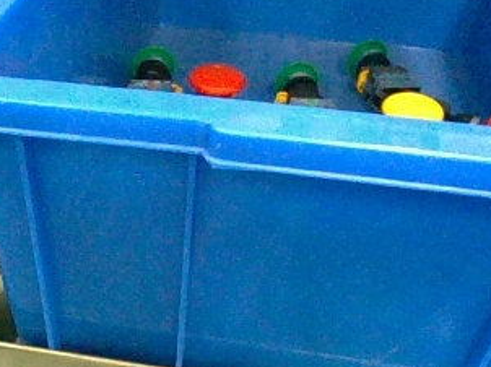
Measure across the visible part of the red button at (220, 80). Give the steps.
Physical span ≈ 5.0 cm
Edge pixels: (187, 80), (246, 80)
Apparent span = 246 - 187 = 59 px
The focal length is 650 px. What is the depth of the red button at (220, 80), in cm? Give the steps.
Depth = focal length * physical span / apparent span = 650 * 5.0 / 59 = 55.1 cm
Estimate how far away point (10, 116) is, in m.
0.233
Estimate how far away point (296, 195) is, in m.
0.241
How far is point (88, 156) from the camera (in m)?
0.247
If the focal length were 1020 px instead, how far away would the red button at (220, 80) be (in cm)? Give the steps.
Depth = focal length * physical span / apparent span = 1020 * 5.0 / 59 = 86.4 cm
